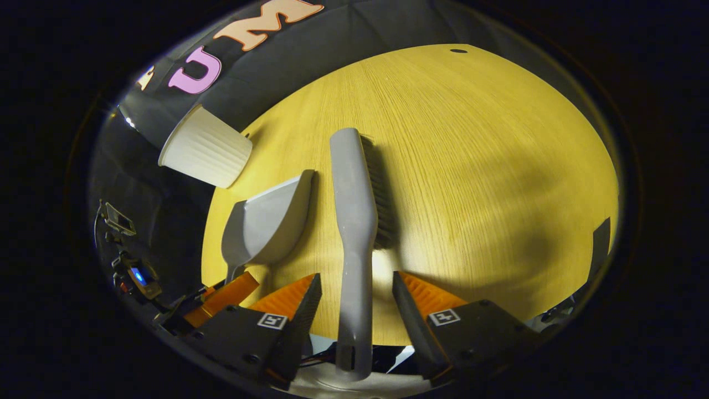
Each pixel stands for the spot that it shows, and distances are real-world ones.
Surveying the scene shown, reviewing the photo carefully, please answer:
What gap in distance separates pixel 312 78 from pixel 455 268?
2.412 ft

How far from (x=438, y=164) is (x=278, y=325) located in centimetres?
20.1

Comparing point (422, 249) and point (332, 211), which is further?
point (332, 211)

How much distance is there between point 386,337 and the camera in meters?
0.128

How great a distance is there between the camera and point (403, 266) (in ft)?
0.501

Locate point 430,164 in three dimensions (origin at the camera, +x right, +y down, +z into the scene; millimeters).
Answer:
(81, -48, 176)

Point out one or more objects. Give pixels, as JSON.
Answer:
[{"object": "broom", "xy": [352, 205]}]

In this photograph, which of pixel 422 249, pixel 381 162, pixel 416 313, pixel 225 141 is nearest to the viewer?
pixel 416 313

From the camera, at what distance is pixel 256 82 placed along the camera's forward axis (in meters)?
0.451

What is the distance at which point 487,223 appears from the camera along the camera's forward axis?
128 millimetres

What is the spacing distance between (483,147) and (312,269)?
10.07 inches

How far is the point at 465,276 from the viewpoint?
0.122 meters

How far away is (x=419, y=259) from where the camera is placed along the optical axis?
149mm

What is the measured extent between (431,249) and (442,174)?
86 mm

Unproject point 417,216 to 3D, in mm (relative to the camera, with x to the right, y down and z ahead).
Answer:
(60, 14, 165)

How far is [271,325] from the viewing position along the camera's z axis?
0.054 metres

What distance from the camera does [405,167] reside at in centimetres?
19.0

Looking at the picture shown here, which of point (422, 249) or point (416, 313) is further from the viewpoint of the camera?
point (422, 249)
